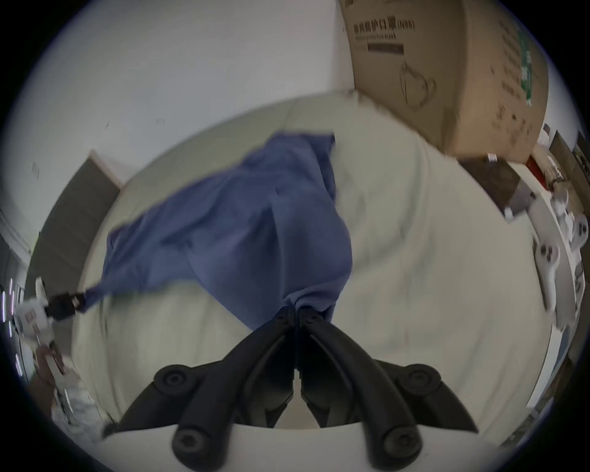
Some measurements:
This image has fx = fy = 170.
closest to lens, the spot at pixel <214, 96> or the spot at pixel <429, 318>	The spot at pixel <429, 318>
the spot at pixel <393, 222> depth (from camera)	18.8cm
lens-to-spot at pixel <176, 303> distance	19.6cm
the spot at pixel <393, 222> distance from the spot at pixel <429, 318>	11.6cm
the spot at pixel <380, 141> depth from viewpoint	27.5cm
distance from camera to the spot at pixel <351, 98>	43.0cm
